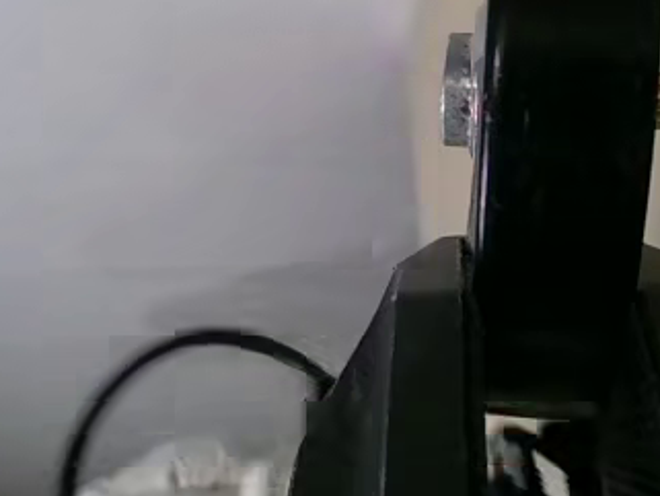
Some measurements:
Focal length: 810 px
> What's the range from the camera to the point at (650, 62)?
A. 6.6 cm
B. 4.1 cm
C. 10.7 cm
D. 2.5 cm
A
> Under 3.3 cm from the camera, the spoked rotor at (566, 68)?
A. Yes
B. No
B
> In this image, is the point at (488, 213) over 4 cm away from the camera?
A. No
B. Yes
B
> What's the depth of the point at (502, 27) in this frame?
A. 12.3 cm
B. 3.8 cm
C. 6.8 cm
C
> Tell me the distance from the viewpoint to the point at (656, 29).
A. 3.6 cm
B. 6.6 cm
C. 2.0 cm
B
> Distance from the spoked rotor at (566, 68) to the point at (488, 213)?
1.5 cm
